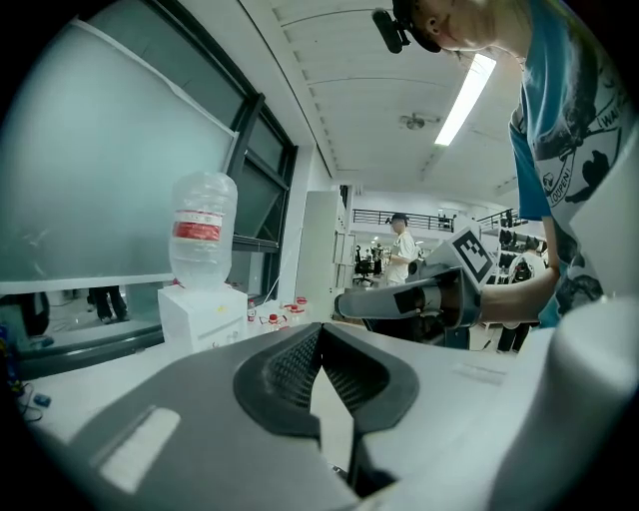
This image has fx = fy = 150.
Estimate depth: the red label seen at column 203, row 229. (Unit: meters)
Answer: 0.44 metres
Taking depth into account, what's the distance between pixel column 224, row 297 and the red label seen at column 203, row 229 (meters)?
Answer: 0.27 metres
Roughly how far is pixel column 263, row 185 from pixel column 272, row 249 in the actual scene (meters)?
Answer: 0.75 metres
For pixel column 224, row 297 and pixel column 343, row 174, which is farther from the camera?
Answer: Pixel column 343, row 174
